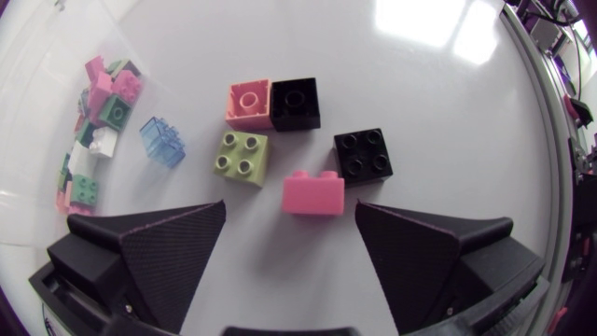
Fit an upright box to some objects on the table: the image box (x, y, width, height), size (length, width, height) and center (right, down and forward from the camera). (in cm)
- translucent blue toy brick: [140, 117, 46, 51]; [3.3, 2.5, 3.0]; [-11.0, -1.9, 14.9] cm
- black toy brick: [270, 77, 51, 55]; [3.4, 3.2, 2.3]; [-0.1, -4.2, 14.5] cm

